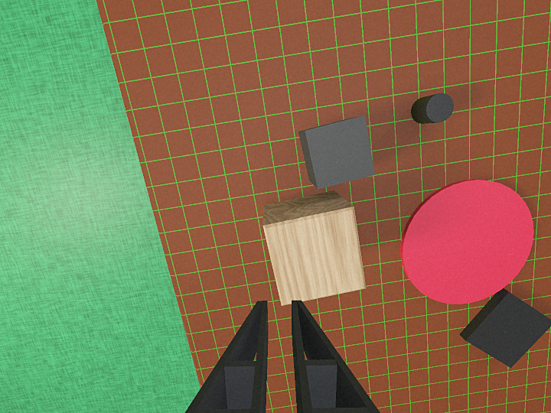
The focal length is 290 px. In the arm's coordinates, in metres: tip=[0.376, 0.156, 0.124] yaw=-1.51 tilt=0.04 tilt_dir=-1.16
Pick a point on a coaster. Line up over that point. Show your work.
Coaster: pixel (467, 241)
Spot straight below the gripper: (273, 237)
Offset right in the image ≈ 0.142 m
Offset up in the image ≈ -0.025 m
Image right, in the arm's axes = (cos(yaw), sin(yaw)) = (cos(-1.51), sin(-1.51)) = (0.061, -0.998)
Image up, in the arm's axes = (-sin(yaw), cos(yaw)) = (0.998, 0.061)
Move = offset right · image right + offset up · image up = 0.142 · (0.061, -0.998) + (-0.025) · (0.998, 0.061) = (-0.016, -0.143) m
New position = tip + move = (0.376, 0.156) + (-0.016, -0.143) = (0.360, 0.013) m
Length of the move = √((-0.016)² + (-0.143)²) = 0.144 m
Lined up before moving (within 0.02 m)? 0.144 ≥ 0.02, so no
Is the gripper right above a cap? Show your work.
Cap: pixel (432, 108)
Spot straight below the gripper: (273, 237)
Offset right in the image ≈ 0.098 m
Offset up in the image ≈ 0.066 m
Image right, in the arm's axes = (cos(yaw), sin(yaw)) = (cos(-1.51), sin(-1.51)) = (0.061, -0.998)
Image up, in the arm's axes = (-sin(yaw), cos(yaw)) = (0.998, 0.061)
Move = offset right · image right + offset up · image up = 0.098 · (0.061, -0.998) + 0.066 · (0.998, 0.061) = (0.072, -0.094) m
New position = tip + move = (0.376, 0.156) + (0.072, -0.094) = (0.448, 0.062) m
Length of the move = √(0.072² + (-0.094)²) = 0.118 m
Lined up (within 0.02 m)? 0.118 ≥ 0.02, so no
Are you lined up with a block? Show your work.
Block: pixel (337, 152)
Spot straight below the gripper: (273, 237)
Offset right in the image ≈ 0.038 m
Offset up in the image ≈ 0.043 m
Image right, in the arm's axes = (cos(yaw), sin(yaw)) = (cos(-1.51), sin(-1.51)) = (0.061, -0.998)
Image up, in the arm's axes = (-sin(yaw), cos(yaw)) = (0.998, 0.061)
Move = offset right · image right + offset up · image up = 0.038 · (0.061, -0.998) + 0.043 · (0.998, 0.061) = (0.045, -0.035) m
New position = tip + move = (0.376, 0.156) + (0.045, -0.035) = (0.421, 0.121) m
Length of the move = √(0.045² + (-0.035)²) = 0.057 m
Lined up (within 0.02 m)? 0.057 ≥ 0.02, so no
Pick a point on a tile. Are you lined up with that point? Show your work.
Tile: pixel (506, 327)
Spot straight below the gripper: (273, 237)
Offset right in the image ≈ 0.180 m
Offset up in the image ≈ -0.096 m
Image right, in the arm's axes = (cos(yaw), sin(yaw)) = (cos(-1.51), sin(-1.51)) = (0.061, -0.998)
Image up, in the arm's axes = (-sin(yaw), cos(yaw)) = (0.998, 0.061)
Move = offset right · image right + offset up · image up = 0.180 · (0.061, -0.998) + (-0.096) · (0.998, 0.061) = (-0.085, -0.185) m
New position = tip + move = (0.376, 0.156) + (-0.085, -0.185) = (0.291, -0.029) m
Length of the move = √((-0.085)² + (-0.185)²) = 0.204 m
Lined up (within 0.02 m)? 0.204 ≥ 0.02, so no
